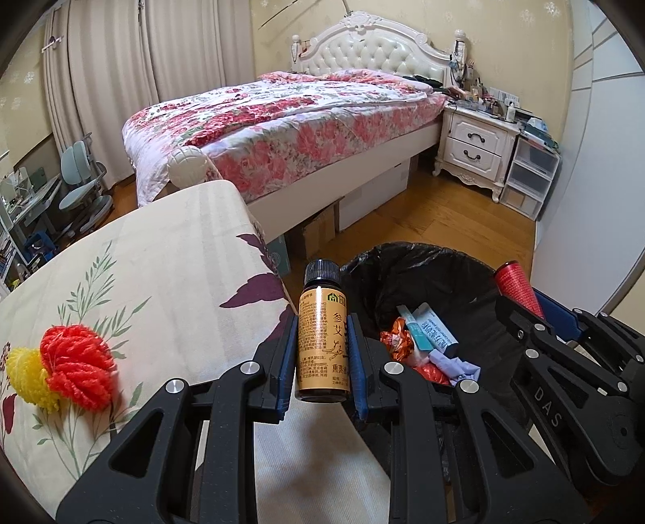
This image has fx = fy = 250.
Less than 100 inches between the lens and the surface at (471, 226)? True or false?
true
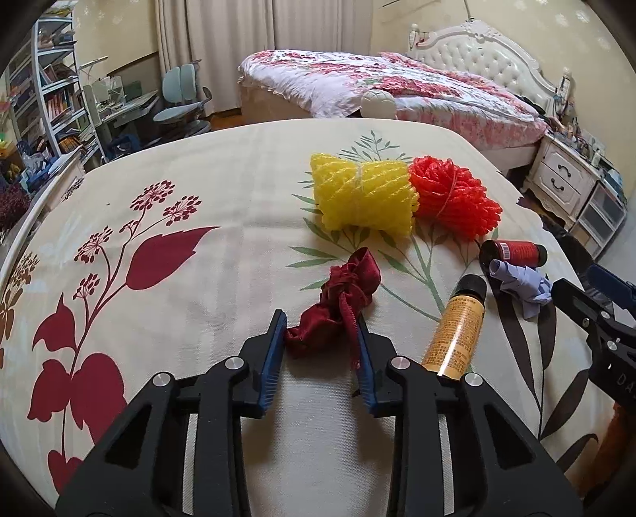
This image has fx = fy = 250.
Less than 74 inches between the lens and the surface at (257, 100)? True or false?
true
